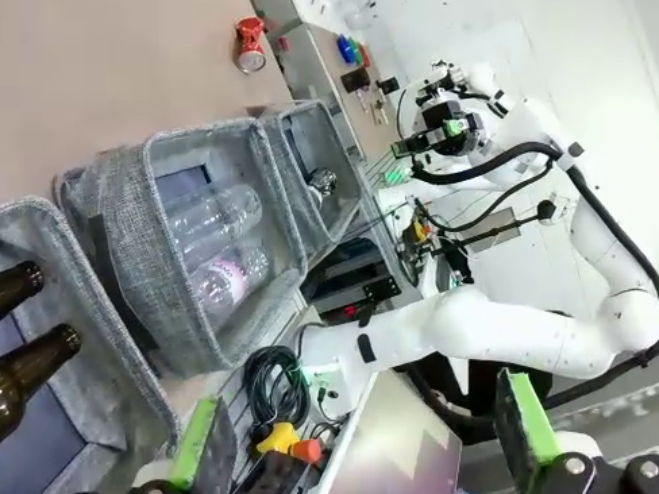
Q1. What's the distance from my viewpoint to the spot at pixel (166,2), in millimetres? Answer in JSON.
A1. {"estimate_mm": 680}

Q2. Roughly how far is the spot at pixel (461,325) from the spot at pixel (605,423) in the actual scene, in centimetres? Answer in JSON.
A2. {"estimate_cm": 314.6}

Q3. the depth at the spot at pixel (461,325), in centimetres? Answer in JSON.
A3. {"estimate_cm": 84.1}

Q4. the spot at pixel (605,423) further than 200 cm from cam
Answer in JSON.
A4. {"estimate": true}

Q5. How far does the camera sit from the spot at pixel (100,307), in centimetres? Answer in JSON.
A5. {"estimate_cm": 33.5}

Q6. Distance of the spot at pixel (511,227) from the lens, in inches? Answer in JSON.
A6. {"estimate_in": 116.5}

